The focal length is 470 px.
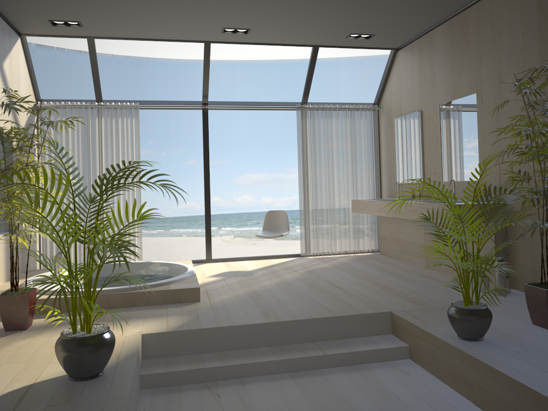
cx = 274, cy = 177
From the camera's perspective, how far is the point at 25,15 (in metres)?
4.71

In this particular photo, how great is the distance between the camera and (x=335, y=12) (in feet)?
16.0

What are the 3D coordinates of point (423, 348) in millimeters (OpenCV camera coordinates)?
(993, 1143, 3156)

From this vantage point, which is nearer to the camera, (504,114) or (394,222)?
(504,114)

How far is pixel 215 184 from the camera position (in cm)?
1656

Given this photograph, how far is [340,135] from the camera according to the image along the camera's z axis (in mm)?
6622

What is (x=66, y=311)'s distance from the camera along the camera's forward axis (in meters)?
3.87

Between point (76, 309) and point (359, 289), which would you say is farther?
point (359, 289)

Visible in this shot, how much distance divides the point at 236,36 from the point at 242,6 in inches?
36.7

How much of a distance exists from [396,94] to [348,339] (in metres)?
3.79

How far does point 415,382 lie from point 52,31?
4938 mm

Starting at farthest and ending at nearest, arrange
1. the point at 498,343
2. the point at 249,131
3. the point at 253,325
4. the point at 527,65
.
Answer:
1. the point at 249,131
2. the point at 527,65
3. the point at 253,325
4. the point at 498,343

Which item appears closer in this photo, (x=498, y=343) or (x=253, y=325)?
(x=498, y=343)

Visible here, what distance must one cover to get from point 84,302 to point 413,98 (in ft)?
15.4

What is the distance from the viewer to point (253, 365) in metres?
3.10

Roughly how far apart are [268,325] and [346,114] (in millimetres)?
3903

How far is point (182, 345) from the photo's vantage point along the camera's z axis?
3268 mm

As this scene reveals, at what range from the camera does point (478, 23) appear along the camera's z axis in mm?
4627

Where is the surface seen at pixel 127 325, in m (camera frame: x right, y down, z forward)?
(-1.06, 1.08, 3.43)

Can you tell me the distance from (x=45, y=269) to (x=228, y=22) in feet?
11.2

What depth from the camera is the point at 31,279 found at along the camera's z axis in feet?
14.8

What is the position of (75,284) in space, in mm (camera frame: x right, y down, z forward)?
(-1009, 546, 2411)

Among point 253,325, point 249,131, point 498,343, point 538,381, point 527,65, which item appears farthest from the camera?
point 249,131
